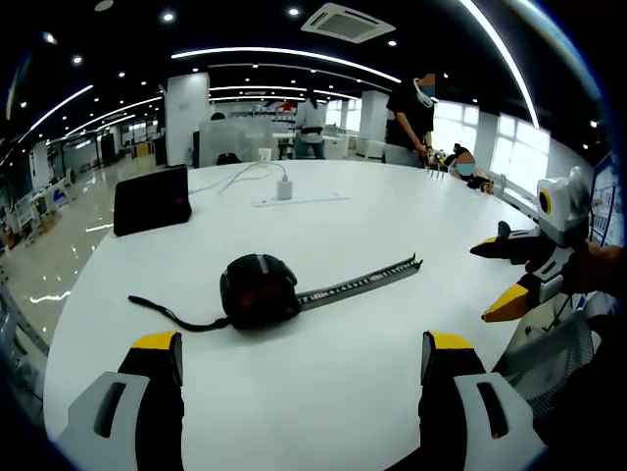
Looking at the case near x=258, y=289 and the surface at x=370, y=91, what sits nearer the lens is the case near x=258, y=289.
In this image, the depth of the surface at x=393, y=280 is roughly 32 centimeters.
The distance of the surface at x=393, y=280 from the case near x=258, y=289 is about 23 centimeters.
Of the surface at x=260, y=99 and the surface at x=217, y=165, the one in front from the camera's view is the surface at x=217, y=165.
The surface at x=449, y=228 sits 54 centimeters from the camera.
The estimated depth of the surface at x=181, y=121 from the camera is 369 centimeters.
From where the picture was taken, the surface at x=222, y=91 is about 489 centimeters away.
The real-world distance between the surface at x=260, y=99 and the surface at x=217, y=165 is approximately 601 centimeters.
